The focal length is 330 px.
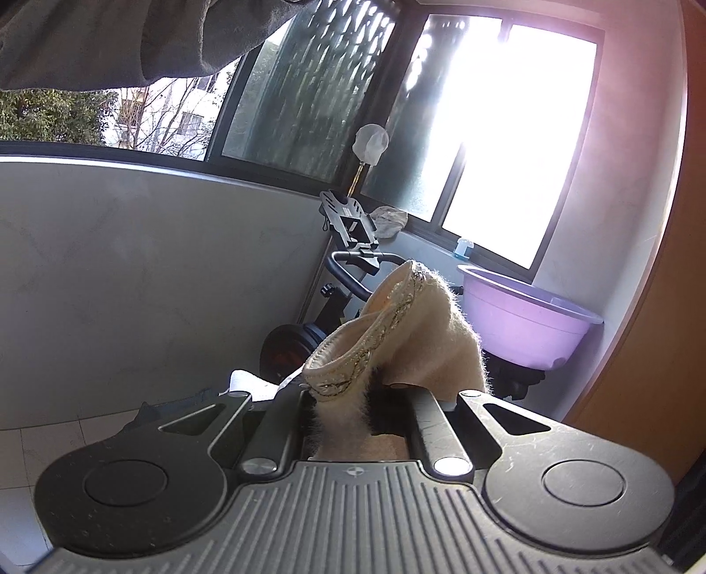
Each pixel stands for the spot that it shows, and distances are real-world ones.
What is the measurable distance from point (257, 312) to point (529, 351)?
1.116 m

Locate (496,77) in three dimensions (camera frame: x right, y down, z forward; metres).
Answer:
(0.673, -1.007, 1.205)

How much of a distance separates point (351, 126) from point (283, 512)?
175.2cm

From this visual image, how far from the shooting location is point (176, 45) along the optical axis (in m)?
0.426

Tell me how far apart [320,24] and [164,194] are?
3.446 feet

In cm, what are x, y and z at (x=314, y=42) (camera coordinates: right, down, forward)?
(-18.0, -112.5, 116.8)

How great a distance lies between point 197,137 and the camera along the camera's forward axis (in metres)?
1.008

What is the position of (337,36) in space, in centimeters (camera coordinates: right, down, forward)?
(-7.9, -121.8, 122.6)

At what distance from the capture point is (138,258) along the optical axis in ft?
2.953

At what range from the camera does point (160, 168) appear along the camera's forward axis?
0.888 metres

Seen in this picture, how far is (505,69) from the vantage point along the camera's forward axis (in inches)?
45.97

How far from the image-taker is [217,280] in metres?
1.185

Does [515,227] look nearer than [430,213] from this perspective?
Yes

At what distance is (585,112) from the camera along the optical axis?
0.929 m

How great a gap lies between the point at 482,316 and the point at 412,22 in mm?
1720

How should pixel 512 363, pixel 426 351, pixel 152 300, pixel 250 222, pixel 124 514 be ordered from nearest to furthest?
pixel 124 514 < pixel 426 351 < pixel 512 363 < pixel 152 300 < pixel 250 222

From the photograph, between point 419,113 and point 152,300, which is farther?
point 419,113

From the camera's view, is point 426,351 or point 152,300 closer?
point 426,351

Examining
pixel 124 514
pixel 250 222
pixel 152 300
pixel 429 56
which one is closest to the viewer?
pixel 124 514

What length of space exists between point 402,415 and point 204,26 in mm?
736

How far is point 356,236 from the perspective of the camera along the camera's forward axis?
1.171m

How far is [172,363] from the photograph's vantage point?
1.162 meters

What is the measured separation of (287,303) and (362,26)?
4.836 feet
